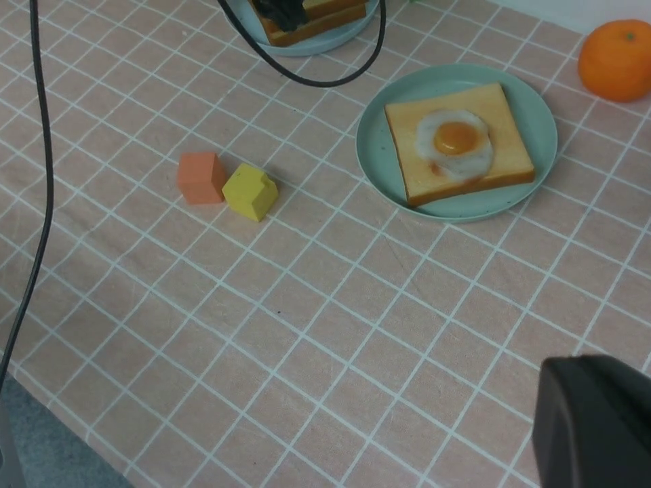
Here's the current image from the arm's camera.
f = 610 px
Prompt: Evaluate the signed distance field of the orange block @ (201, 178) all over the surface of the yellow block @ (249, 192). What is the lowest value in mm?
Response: 14 mm

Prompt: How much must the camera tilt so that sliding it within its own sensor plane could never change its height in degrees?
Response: 31°

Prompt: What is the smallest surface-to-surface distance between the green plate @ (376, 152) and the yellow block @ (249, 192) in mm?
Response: 84 mm

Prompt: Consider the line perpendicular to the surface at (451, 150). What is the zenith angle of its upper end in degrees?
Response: 13°

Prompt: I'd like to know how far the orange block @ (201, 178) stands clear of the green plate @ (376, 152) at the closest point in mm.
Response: 127 mm

